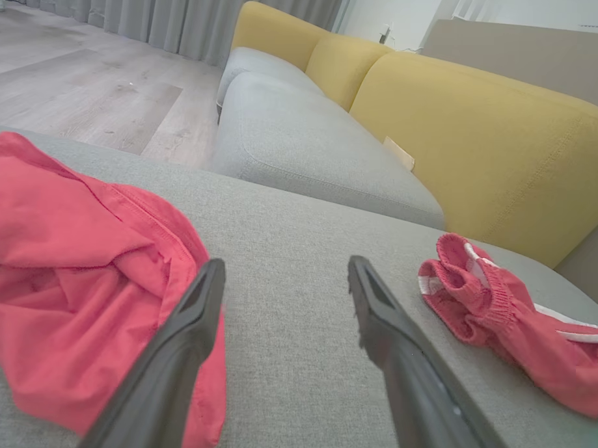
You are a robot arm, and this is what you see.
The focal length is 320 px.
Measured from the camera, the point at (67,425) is 13.4 cm away.
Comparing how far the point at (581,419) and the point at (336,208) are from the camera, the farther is the point at (336,208).
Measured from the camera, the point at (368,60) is 162.6 cm away.
